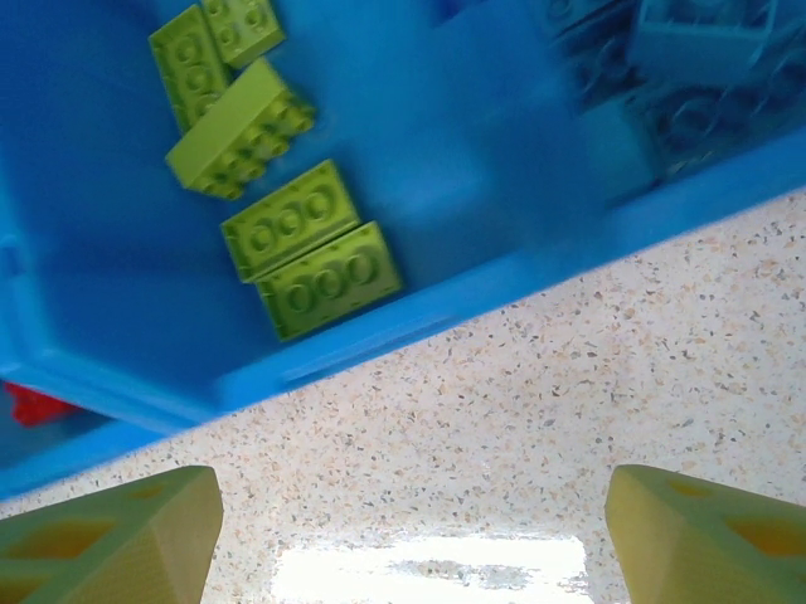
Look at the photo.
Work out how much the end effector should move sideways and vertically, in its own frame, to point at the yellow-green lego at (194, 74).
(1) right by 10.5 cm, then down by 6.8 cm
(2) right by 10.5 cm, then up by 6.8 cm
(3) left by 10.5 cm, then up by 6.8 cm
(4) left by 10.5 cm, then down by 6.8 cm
3

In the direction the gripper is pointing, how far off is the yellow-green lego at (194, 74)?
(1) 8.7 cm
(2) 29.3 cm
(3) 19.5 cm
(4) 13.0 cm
3

